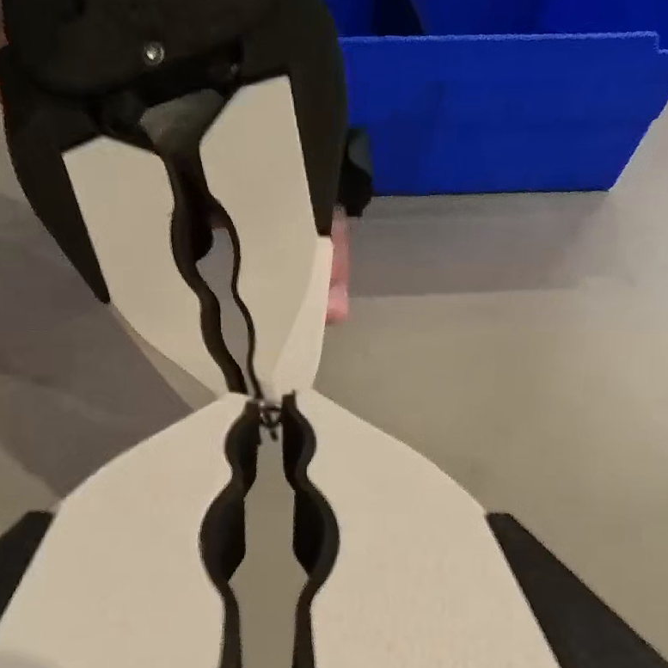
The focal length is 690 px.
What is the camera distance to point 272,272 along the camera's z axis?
7.29 inches

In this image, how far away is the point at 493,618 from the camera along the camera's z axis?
3.00 inches

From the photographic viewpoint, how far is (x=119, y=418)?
1.075 feet

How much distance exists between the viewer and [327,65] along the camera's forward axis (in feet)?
0.612

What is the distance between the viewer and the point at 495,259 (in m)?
0.439

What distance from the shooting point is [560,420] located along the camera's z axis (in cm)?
35.2

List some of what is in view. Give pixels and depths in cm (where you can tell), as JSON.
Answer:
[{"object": "blue bin", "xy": [521, 91], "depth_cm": 42.8}, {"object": "nut", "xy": [269, 419]}]

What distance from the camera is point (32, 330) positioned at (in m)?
0.364

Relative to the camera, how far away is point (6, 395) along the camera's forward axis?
0.331m
